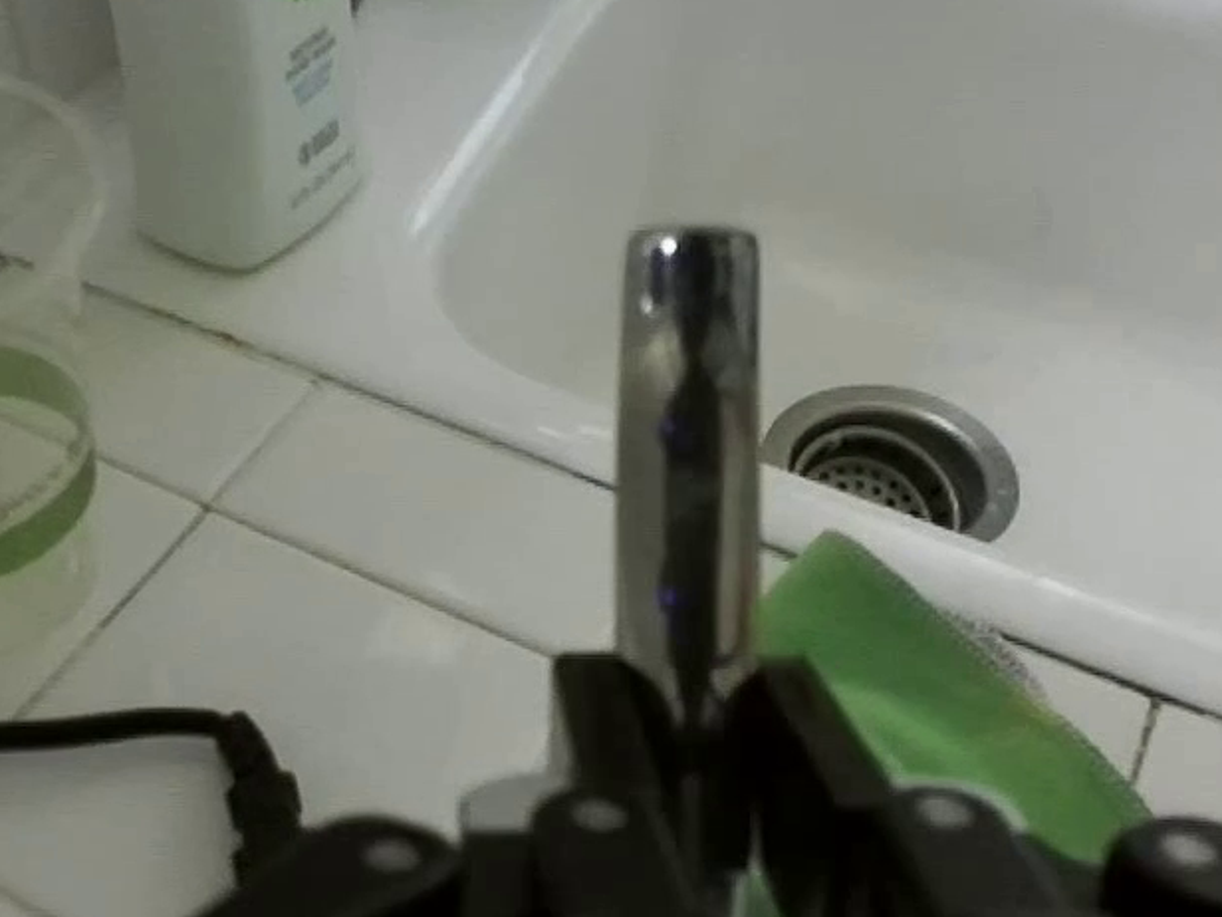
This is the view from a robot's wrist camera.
Determine the physical width of the shiny metal handle seen at <683, 374>.

1.6cm

What would the shiny metal handle seen at <683, 374> measure tip to tip?

5.6cm

